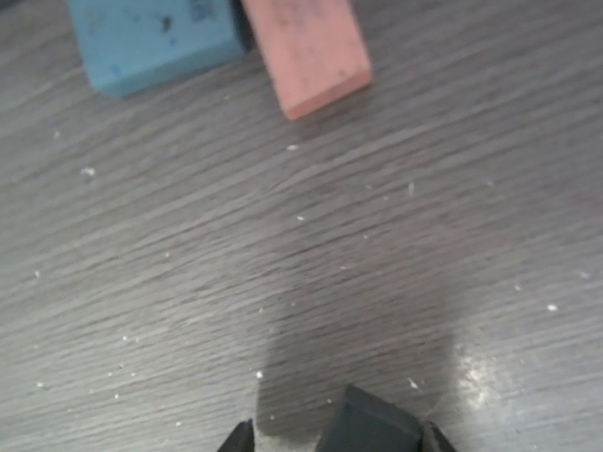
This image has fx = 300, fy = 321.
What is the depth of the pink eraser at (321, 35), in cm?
7.4
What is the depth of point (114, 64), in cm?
8.0
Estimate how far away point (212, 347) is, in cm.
9.9
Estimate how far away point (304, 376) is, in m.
0.10
